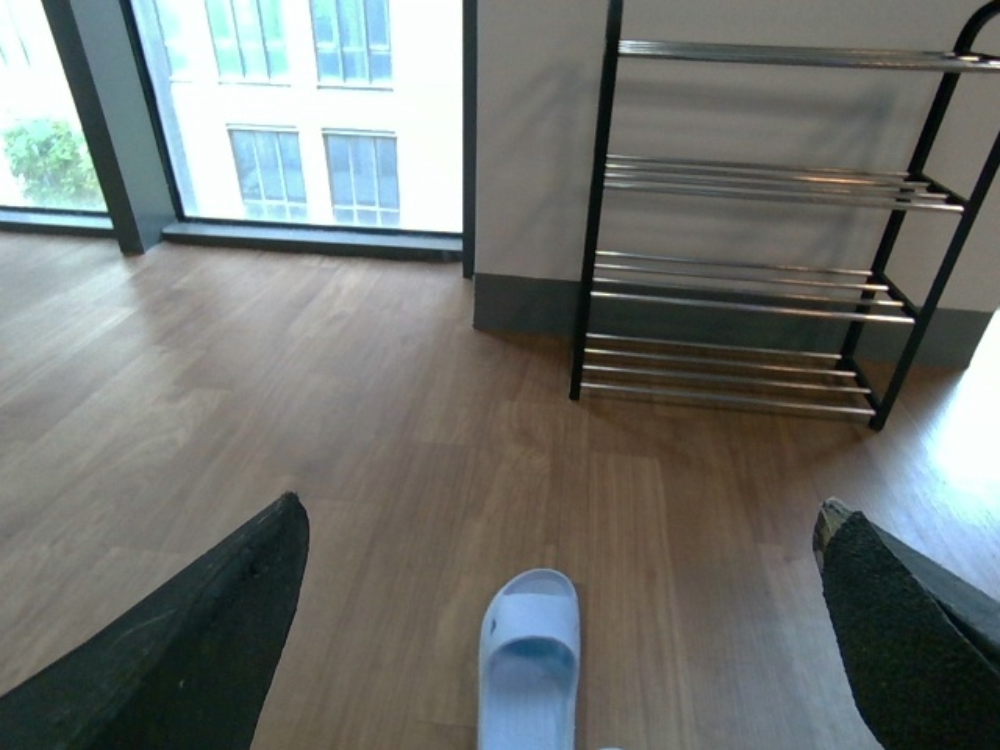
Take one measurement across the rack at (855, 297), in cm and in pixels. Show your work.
Physical size ≈ 50.0 cm
Edges: (591, 180), (975, 218)
Size in the image = √((975 − 591)² + (218 − 180)²) = 386 px
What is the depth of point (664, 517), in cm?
78.1
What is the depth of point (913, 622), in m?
0.077
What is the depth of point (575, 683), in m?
0.573
